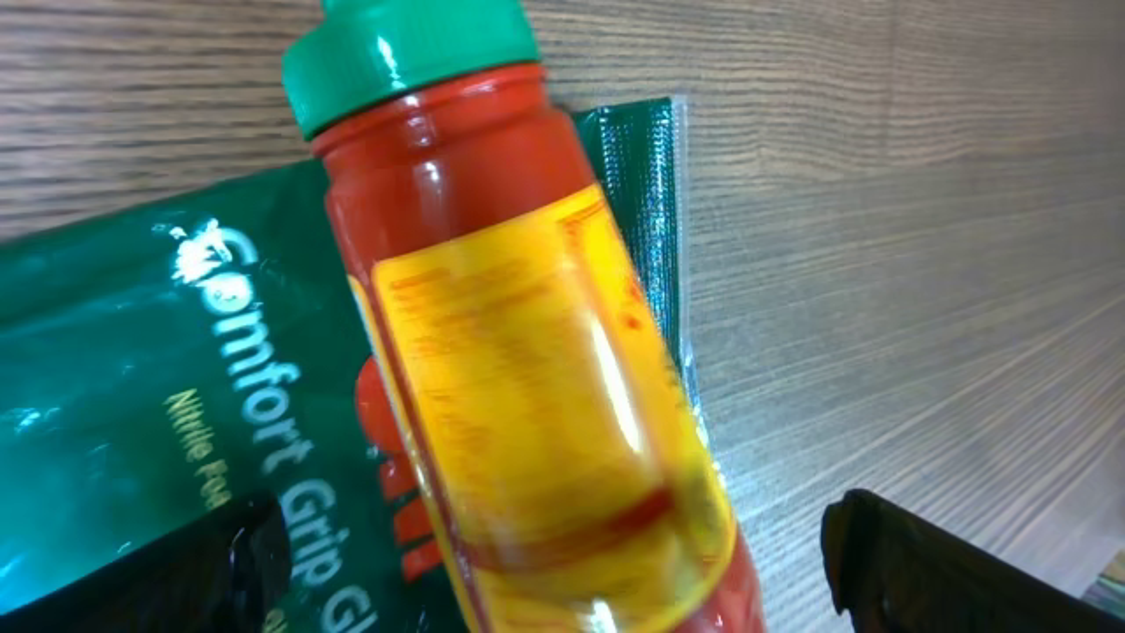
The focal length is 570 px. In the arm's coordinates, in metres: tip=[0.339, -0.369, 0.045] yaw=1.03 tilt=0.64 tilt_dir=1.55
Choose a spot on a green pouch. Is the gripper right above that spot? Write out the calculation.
Green pouch: at (159, 387)
Spot straight below the gripper: (558, 518)
Error right in the image ≈ -0.055 m
Error up in the image ≈ 0.022 m
Image right, in the arm's axes = (cos(yaw), sin(yaw)) = (cos(1.03), sin(1.03)) = (0.515, 0.857)
Image up, in the arm's axes = (-sin(yaw), cos(yaw)) = (-0.857, 0.515)
Move = error right × image right + error up × image up = -0.055 × (0.515, 0.857) + 0.022 × (-0.857, 0.515) = (-0.047, -0.036) m
Goal = tip + move = (0.339, -0.369) + (-0.047, -0.036) = (0.292, -0.405) m
Length of the move = √((-0.047)² + (-0.036)²) = 0.059 m
Lined up (within 0.02 m)? 0.059 ≥ 0.02, so no
